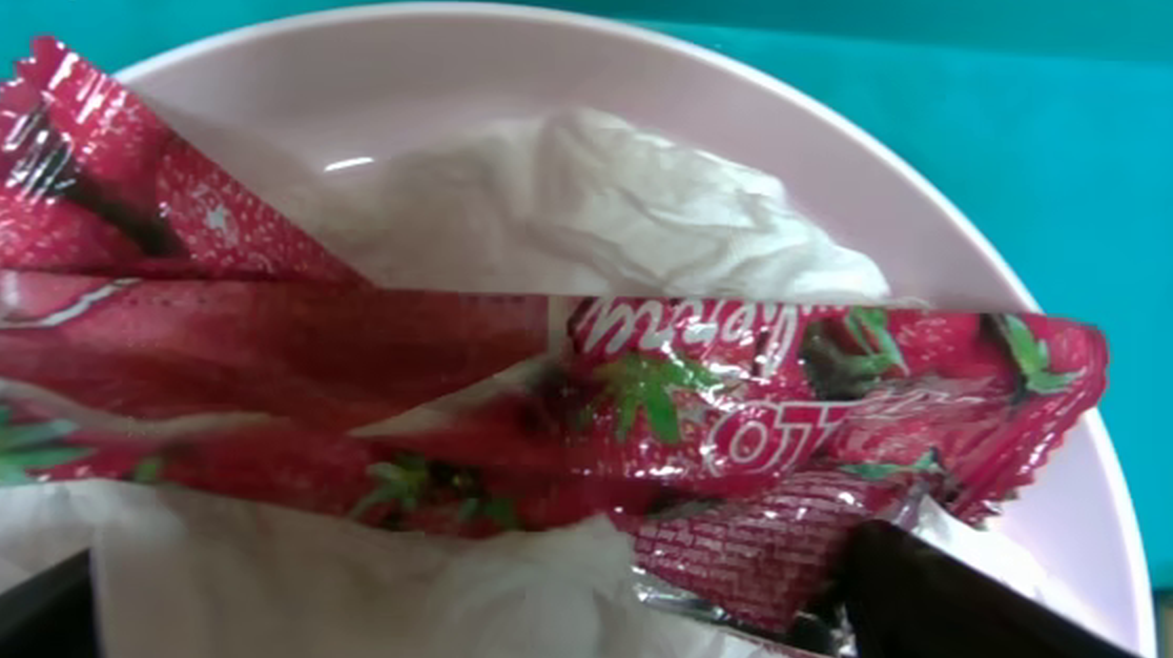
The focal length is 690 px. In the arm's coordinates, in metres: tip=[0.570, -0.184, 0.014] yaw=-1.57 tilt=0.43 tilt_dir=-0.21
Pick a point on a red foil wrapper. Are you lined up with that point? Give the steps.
Red foil wrapper: at (482, 366)
Going straight down, the gripper lands at: (520, 548)
Gap right in the image ≈ -0.005 m
Gap up in the image ≈ 0.027 m
Image right, in the arm's axes = (cos(yaw), sin(yaw)) = (cos(-1.57), sin(-1.57)) = (0.001, -1.000)
Image up, in the arm's axes = (-sin(yaw), cos(yaw)) = (1.000, 0.001)
Move = gap right · image right + gap up · image up = -0.005 · (0.001, -1.000) + 0.027 · (1.000, 0.001) = (0.027, 0.005) m
New position = tip + move = (0.570, -0.184) + (0.027, 0.005) = (0.597, -0.179) m
Distance to move = √(0.027² + 0.005²) = 0.027 m
Lined up (within 0.02 m)? 0.027 ≥ 0.02, so no
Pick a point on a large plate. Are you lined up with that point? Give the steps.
Large plate: at (1081, 499)
Going straight down, the gripper lands at: (520, 548)
Gap right in the image ≈ 0.077 m
Gap up in the image ≈ 0.008 m
Image right, in the arm's axes = (cos(yaw), sin(yaw)) = (cos(-1.57), sin(-1.57)) = (0.001, -1.000)
Image up, in the arm's axes = (-sin(yaw), cos(yaw)) = (1.000, 0.001)
Move = gap right · image right + gap up · image up = 0.077 · (0.001, -1.000) + 0.008 · (1.000, 0.001) = (0.008, -0.077) m
New position = tip + move = (0.570, -0.184) + (0.008, -0.077) = (0.578, -0.261) m
Distance to move = √(0.008² + (-0.077)²) = 0.077 m
Lined up (within 0.02 m)? 0.077 ≥ 0.02, so no
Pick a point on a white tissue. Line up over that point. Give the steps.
White tissue: at (568, 200)
Going straight down, the gripper lands at: (520, 548)
Gap right in the image ≈ 0.007 m
Gap up in the image ≈ 0.048 m
Image right, in the arm's axes = (cos(yaw), sin(yaw)) = (cos(-1.57), sin(-1.57)) = (0.001, -1.000)
Image up, in the arm's axes = (-sin(yaw), cos(yaw)) = (1.000, 0.001)
Move = gap right · image right + gap up · image up = 0.007 · (0.001, -1.000) + 0.048 · (1.000, 0.001) = (0.048, -0.007) m
New position = tip + move = (0.570, -0.184) + (0.048, -0.007) = (0.618, -0.191) m
Distance to move = √(0.048² + (-0.007)²) = 0.049 m
Lined up before moving (within 0.02 m)? 0.049 ≥ 0.02, so no
